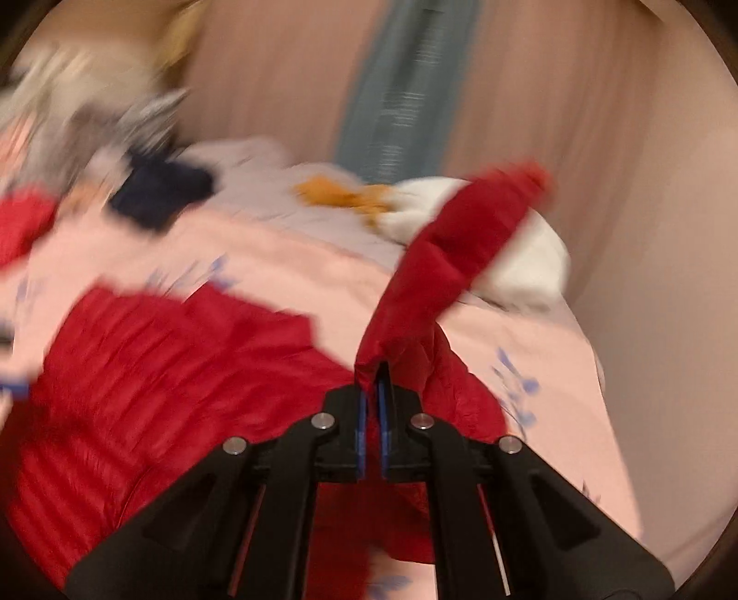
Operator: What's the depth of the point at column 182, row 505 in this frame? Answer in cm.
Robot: The point at column 182, row 505 sits about 4.1 cm away.
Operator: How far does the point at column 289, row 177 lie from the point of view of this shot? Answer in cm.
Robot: I'd estimate 94.3 cm.
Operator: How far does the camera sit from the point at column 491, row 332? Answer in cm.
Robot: Estimated at 51.1 cm.
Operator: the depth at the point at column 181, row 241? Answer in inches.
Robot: That's 20.4 in.
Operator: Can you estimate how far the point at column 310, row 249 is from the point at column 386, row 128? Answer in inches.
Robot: Roughly 32.5 in.
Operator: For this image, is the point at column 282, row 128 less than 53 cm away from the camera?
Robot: No
